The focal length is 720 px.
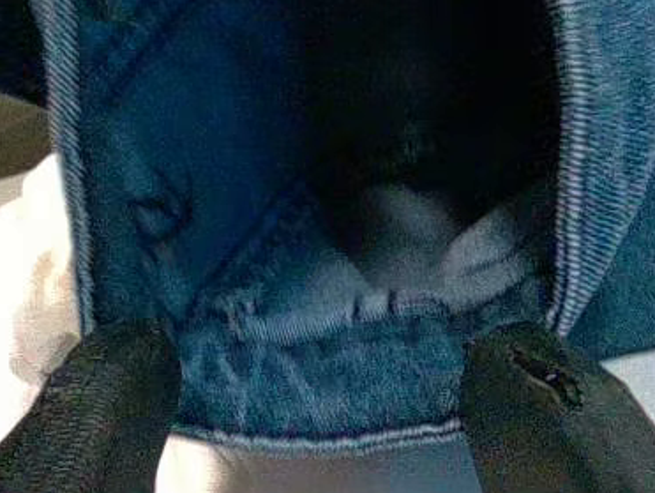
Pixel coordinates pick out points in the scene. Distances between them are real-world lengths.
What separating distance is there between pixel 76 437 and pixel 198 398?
56mm

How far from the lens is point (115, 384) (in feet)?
0.249

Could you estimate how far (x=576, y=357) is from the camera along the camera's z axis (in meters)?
0.086

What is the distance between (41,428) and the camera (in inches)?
2.66

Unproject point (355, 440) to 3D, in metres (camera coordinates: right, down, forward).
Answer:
(0.005, 0.033, 0.120)

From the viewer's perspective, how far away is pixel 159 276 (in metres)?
0.128

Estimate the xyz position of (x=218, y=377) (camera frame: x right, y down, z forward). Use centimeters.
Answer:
(-2.0, 2.4, 12.6)

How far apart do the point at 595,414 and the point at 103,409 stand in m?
0.050

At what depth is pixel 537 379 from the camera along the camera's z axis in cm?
8.2

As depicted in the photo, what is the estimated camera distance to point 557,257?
11.3 centimetres

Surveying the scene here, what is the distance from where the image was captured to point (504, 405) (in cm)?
8.9

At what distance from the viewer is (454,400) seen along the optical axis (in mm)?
113

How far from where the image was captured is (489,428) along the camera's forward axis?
0.093 meters

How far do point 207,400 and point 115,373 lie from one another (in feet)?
0.149

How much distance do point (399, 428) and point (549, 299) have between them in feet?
0.105

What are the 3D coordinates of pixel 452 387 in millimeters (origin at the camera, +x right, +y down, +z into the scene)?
(20, 23, 115)
